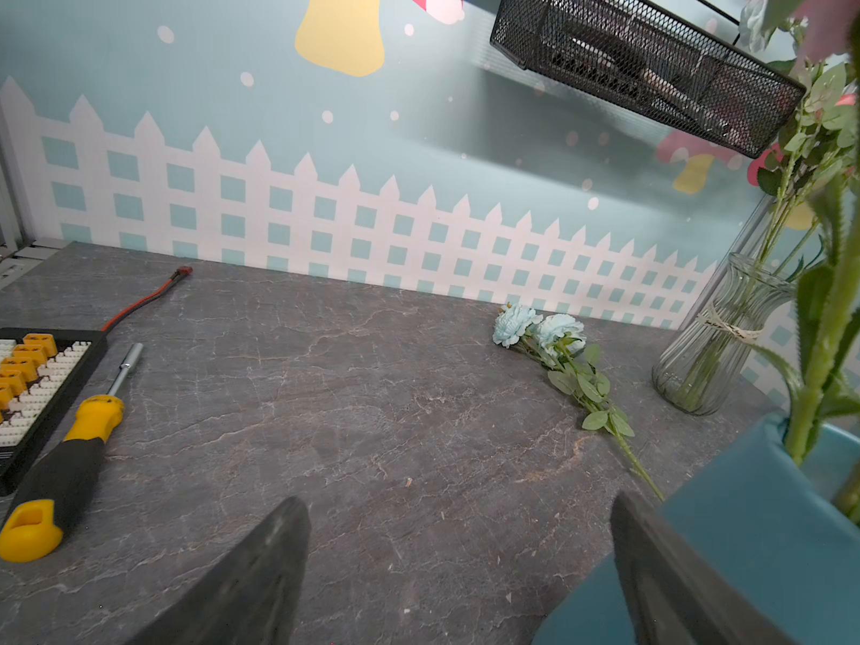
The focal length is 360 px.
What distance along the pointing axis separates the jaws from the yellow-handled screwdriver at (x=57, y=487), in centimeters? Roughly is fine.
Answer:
9 cm.
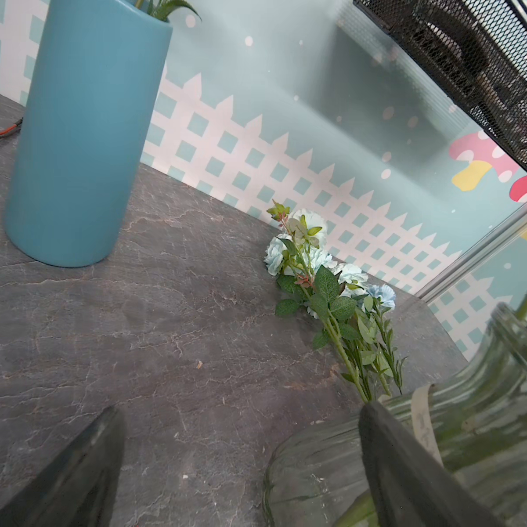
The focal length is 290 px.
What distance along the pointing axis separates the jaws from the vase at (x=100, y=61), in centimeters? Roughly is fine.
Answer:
16 cm.
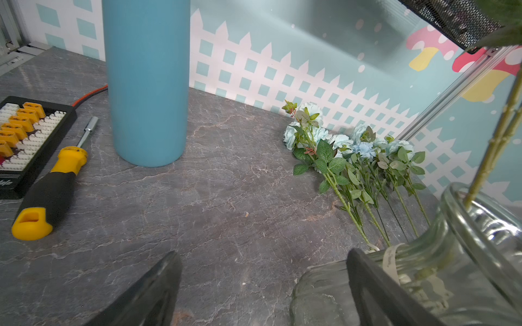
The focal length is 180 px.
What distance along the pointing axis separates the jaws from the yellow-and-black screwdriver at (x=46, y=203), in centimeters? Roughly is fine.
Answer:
8 cm.
